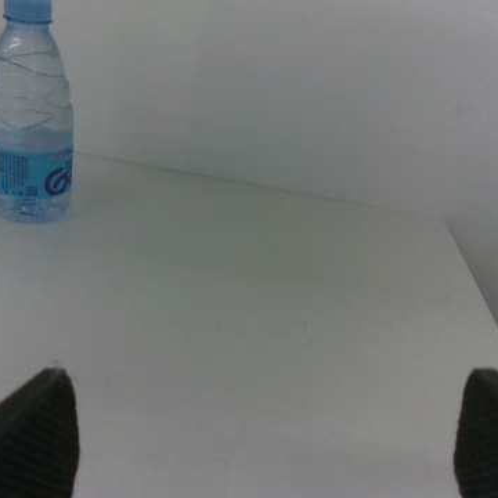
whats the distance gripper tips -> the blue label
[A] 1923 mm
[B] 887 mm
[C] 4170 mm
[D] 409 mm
[D] 409 mm
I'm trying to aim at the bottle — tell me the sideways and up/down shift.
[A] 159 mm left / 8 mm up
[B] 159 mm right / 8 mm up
[A] 159 mm left / 8 mm up
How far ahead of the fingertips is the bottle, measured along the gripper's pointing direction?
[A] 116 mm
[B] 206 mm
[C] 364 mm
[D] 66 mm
[C] 364 mm
